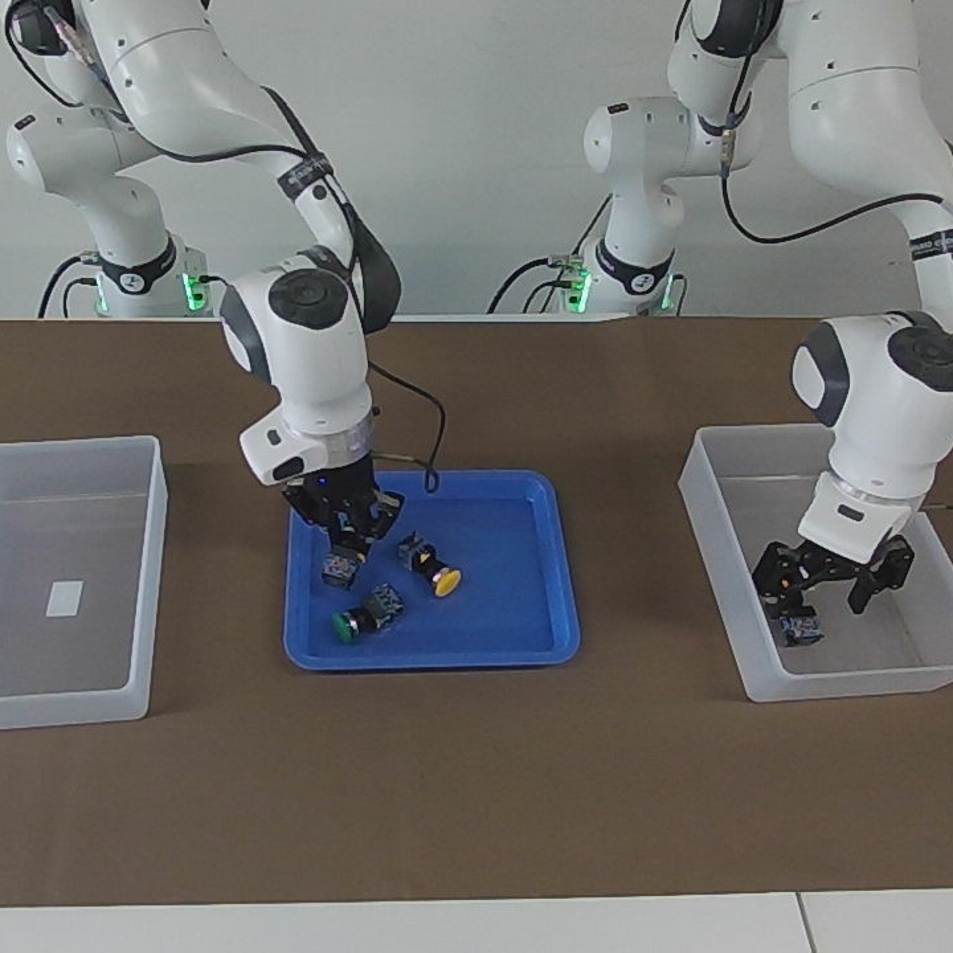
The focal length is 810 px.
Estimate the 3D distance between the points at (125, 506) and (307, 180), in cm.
47.9
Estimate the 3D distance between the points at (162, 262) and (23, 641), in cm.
63.9
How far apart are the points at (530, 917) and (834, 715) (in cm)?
40.9
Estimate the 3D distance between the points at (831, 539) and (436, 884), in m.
0.493
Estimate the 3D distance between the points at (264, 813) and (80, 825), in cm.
18.3
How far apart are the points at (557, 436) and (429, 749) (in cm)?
47.2
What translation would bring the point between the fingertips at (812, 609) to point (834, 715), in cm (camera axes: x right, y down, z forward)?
2.4, 11.7, -0.2
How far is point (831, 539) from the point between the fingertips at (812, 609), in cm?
20.7
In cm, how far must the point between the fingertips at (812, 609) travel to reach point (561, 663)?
28.1
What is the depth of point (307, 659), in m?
0.903
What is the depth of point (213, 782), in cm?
84.0
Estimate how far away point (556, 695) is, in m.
0.903
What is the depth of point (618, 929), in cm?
77.2
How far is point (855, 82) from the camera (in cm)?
72.0
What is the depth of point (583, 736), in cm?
87.6
